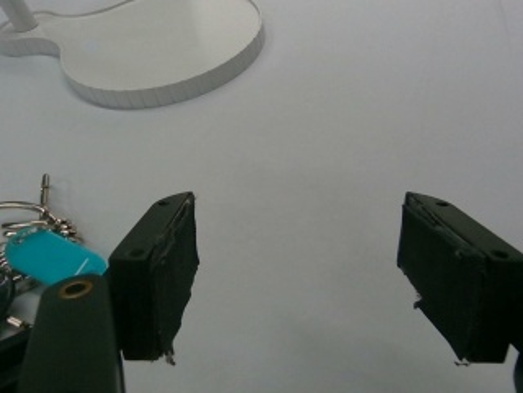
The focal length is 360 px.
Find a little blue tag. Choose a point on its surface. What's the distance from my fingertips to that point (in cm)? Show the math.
Where the fingertips would meet: at (295, 216), depth ≈ 11.2 cm
Little blue tag: at (44, 256), depth ≈ 16.6 cm
Ahead = object depth - fingertip depth = 16.6 - 11.2 = 5.4 cm
Right of the fingertips ≈ -11.3 cm
Down from the fingertips ≈ 2.2 cm
Total distance = √(ahead² + right² + down²) = √(5.4² + (-11.3)² + 2.2²) = 12.7 cm
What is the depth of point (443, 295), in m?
0.079
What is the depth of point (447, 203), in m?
0.090
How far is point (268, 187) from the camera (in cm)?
19.8
